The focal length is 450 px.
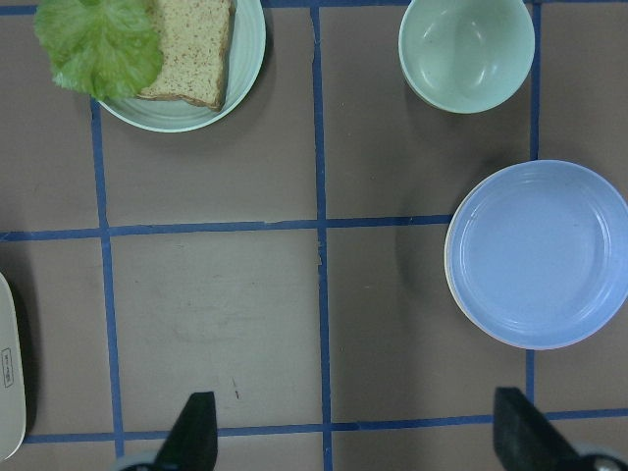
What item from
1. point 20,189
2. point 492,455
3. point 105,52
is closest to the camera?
point 105,52

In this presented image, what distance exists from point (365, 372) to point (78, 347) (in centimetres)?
32.9

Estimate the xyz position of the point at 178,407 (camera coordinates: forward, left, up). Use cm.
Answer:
(52.4, 16.0, -19.6)

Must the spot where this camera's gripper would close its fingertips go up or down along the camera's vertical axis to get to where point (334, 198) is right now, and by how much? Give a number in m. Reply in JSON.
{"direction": "up", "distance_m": 0.101}

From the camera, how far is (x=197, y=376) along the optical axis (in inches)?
20.53

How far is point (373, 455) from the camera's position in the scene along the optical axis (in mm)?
537

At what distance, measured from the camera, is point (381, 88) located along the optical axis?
0.500 metres

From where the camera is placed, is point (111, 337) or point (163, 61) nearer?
point (163, 61)

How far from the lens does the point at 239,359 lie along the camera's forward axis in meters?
0.521

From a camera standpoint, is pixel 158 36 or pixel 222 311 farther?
pixel 222 311

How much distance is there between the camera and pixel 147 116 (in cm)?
48.0

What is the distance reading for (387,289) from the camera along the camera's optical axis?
1.706 ft

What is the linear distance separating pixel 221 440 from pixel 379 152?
1.238 feet

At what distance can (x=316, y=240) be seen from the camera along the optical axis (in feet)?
1.681

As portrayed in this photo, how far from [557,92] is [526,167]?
103mm

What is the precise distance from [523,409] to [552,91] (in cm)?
47.8

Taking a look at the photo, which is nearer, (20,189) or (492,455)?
(20,189)

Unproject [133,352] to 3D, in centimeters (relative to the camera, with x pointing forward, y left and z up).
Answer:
(51.7, 20.7, -13.1)

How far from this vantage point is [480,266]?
1.671ft

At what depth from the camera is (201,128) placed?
19.58 inches

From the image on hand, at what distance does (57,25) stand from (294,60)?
0.764ft

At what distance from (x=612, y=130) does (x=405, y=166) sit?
9.39 inches

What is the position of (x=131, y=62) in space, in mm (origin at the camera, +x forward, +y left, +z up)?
(453, 184, 174)

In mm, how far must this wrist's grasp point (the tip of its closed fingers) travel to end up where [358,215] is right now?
362

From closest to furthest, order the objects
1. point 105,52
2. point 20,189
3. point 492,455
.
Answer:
point 105,52
point 20,189
point 492,455

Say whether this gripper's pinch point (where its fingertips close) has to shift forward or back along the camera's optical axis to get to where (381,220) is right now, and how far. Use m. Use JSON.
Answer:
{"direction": "forward", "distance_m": 0.353}

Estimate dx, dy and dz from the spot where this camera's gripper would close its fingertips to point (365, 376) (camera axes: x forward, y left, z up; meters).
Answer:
(0.368, -0.044, -0.104)
